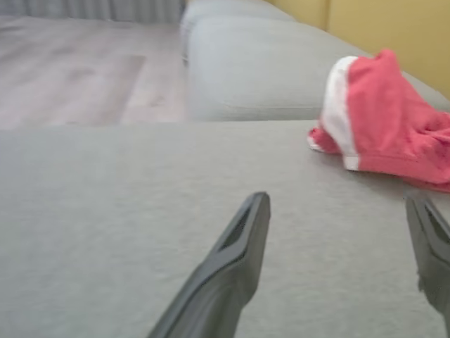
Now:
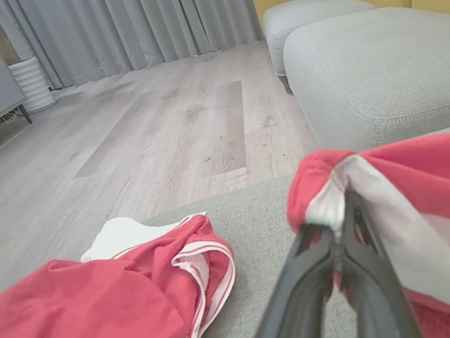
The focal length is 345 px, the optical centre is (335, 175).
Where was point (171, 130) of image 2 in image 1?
[46, 85]
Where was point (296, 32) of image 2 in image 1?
[206, 19]
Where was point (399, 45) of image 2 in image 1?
[282, 51]
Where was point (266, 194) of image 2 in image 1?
[41, 131]
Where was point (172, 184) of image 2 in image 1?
hidden
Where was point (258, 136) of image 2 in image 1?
[140, 112]
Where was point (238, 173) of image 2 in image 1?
hidden
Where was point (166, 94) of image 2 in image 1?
[57, 48]
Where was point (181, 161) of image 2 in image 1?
[42, 118]
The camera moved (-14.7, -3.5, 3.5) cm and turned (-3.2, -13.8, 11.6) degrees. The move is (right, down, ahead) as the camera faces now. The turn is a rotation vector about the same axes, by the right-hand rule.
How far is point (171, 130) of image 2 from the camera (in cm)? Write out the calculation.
Match in image 1: (46, 85)
Lens distortion: too large to triangulate
Depth: about 169.2 cm
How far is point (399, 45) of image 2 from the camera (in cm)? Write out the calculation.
Match in image 1: (282, 51)
Lens distortion: small
Without the rotation = (282, 51) rotated by (3.2, 13.8, -11.6) degrees = (339, 36)
Parallax in x = 339 - 399 = -60 px
Pixels from centre = 339 - 335 = 4 px
Depth = (focal length * move right - pixels from centre * move ahead) / parallax = (345 * (-14.7) - 4 * 3.5) / (-60) = (-5071.5 - 14) / (-60) = -5085.5 / (-60) = 84.8 cm
